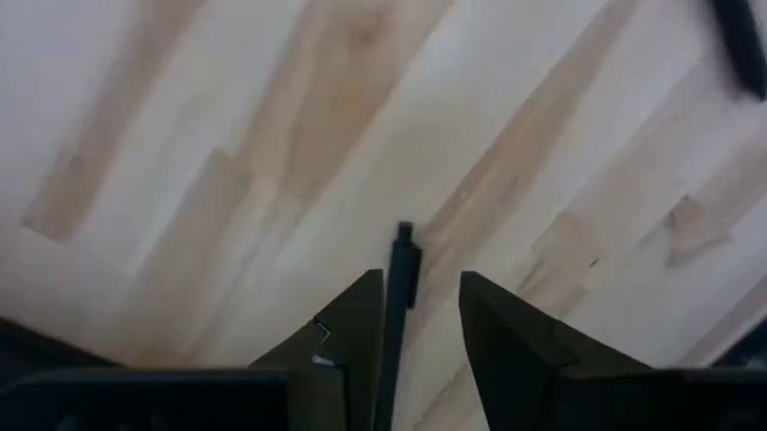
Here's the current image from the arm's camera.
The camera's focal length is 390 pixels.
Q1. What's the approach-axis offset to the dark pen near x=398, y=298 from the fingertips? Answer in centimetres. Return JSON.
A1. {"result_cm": 2.4}

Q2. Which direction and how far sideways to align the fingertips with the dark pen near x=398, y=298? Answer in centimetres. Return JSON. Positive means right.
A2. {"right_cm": -0.6}

